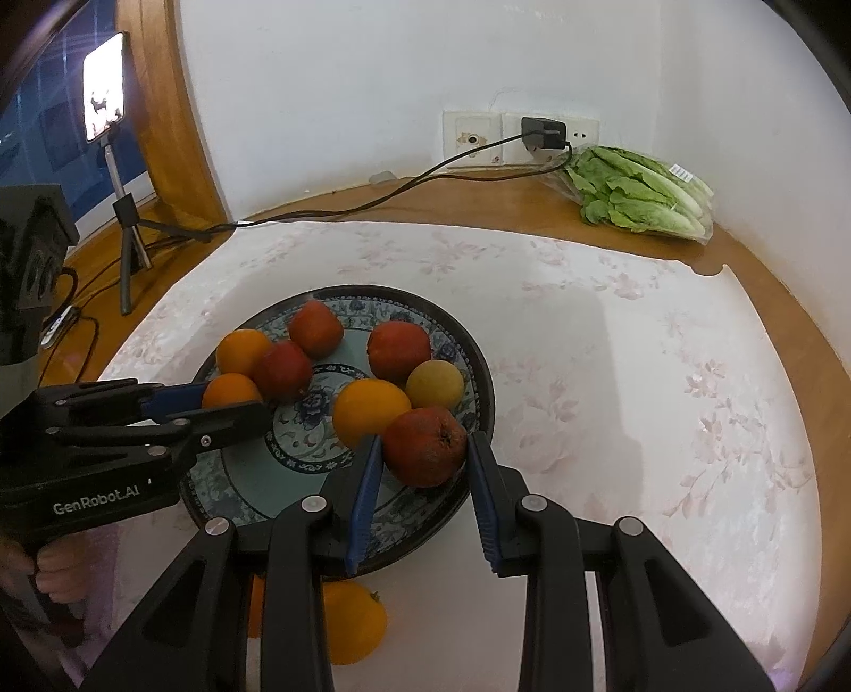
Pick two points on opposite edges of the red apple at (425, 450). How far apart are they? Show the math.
Real span ~ 3.0 cm
Edge pixels: (421, 407), (429, 487)
Apparent span = sqrt((429 - 421)**2 + (487 - 407)**2) = 80 px
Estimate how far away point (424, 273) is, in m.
0.247
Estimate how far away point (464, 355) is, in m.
0.172
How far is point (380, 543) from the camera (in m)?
0.114
